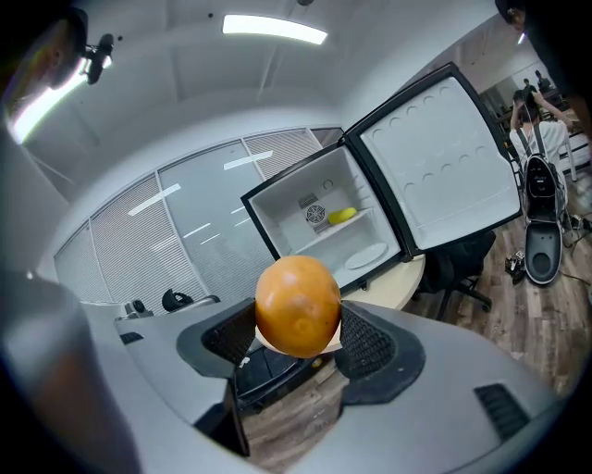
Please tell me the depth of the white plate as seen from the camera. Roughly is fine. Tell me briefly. It's 49 centimeters away.
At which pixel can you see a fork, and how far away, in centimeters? This image doesn't seem to have a fork in it.
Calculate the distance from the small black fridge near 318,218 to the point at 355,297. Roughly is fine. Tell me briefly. Estimated: 37 centimeters.
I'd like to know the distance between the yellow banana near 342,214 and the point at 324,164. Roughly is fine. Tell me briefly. About 20 centimeters apart.
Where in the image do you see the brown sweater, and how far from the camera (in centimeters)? I don't see any brown sweater in this image.
